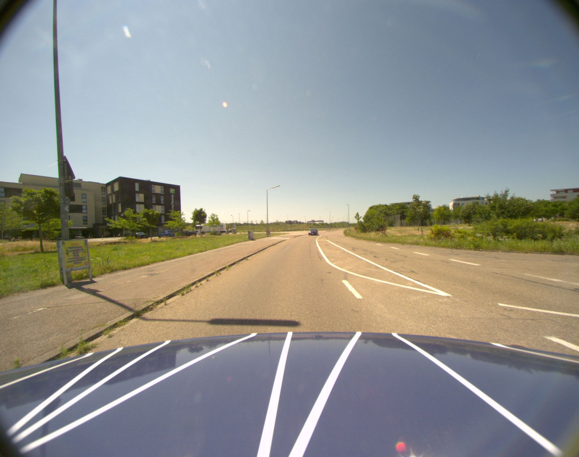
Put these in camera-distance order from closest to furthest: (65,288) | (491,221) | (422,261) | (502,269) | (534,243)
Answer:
1. (65,288)
2. (502,269)
3. (422,261)
4. (534,243)
5. (491,221)

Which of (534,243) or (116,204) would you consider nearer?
(534,243)

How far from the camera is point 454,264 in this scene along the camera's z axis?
926 cm

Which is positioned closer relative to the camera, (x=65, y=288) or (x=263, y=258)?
(x=65, y=288)

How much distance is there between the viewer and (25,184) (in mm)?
48323

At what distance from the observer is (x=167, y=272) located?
794cm

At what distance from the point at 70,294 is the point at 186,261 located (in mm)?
5127

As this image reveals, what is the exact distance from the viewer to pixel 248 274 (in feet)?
24.5

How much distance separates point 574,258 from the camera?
409 inches

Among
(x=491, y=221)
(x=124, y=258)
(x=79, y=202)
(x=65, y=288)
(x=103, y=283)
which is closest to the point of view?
(x=65, y=288)

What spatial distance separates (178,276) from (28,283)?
14.4ft

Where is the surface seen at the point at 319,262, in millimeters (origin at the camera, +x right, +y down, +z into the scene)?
(1479, 1607, 10247)

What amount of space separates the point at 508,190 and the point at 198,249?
2339 cm

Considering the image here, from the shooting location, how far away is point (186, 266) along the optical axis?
9036 mm

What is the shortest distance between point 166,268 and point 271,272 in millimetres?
4837

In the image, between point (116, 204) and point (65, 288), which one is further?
point (116, 204)

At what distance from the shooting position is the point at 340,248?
16.7 metres

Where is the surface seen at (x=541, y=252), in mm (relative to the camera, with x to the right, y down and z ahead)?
(13952, 1180, 11299)

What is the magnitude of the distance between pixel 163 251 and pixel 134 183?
55451 mm

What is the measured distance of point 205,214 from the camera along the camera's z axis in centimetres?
4052

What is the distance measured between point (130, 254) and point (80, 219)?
61893 millimetres

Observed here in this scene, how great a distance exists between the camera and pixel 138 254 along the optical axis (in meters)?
13.0

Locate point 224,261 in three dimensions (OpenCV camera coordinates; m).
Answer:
(-3.27, 1.52, 10.04)
